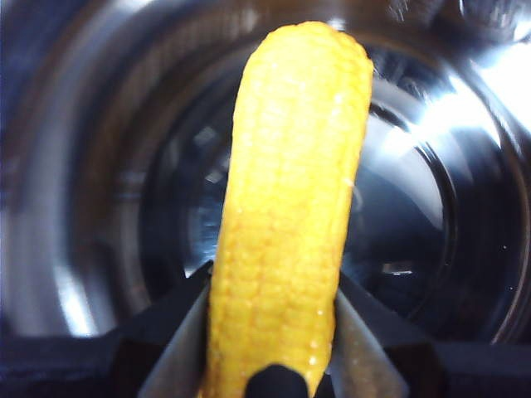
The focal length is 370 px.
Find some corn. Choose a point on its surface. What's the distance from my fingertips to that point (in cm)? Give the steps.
Where the fingertips would meet: at (271, 269), depth ~ 13.4 cm
Corn: at (301, 111), depth ~ 9.7 cm
Ahead = object depth - fingertip depth = 9.7 - 13.4 = -3.7 cm
Right of the fingertips ~ 0.8 cm
Down from the fingertips ~ -4.8 cm
Total distance = sqrt(ahead**2 + right**2 + down**2) = sqrt((-3.7)**2 + 0.8**2 + (-4.8)**2) = 6.1 cm
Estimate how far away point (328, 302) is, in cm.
9.8
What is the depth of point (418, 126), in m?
0.183
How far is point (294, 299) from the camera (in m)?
0.094
